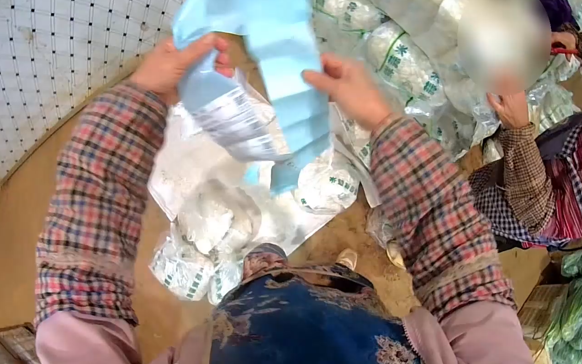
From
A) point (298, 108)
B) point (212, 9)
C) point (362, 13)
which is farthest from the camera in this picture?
point (362, 13)

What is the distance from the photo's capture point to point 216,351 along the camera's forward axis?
0.663ft

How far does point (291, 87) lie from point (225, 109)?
8.5 centimetres

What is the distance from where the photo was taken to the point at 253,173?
1230 mm

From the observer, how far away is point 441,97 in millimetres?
587

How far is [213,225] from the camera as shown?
1.07m

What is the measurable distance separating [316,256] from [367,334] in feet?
3.22

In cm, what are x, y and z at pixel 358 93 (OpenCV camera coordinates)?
(7.5, -9.9, 29.7)

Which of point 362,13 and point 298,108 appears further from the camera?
point 362,13

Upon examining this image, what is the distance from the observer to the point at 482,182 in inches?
31.02

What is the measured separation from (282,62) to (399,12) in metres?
0.44

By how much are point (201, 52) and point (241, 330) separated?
0.937 ft

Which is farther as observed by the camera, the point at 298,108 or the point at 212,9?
the point at 298,108

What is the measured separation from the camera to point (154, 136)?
25.4cm

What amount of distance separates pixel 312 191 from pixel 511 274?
1360 mm

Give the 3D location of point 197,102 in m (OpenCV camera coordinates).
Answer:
(-0.109, -0.097, 0.313)

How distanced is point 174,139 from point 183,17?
1.03 meters

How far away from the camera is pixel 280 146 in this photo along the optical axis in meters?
0.42

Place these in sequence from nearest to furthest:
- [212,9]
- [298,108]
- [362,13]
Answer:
[212,9]
[298,108]
[362,13]

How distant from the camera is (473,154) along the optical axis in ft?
4.55

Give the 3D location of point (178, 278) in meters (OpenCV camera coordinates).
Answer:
(-0.449, 0.381, 1.014)

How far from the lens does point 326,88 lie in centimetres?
32.4
